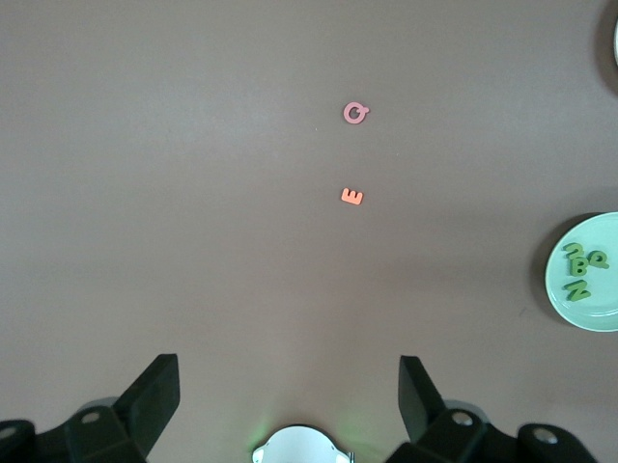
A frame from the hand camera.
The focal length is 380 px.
Question: What's the distance from my viewpoint to point <63, 40>? A rough figure will do.
Answer: 61cm.

Question: Distance of the green plate at <603, 309> relative to point <507, 160>? A rough figure will do.
Answer: 30cm.

Question: What distance is point <128, 258> from the camera at? A rough figure will do.
Answer: 68cm.

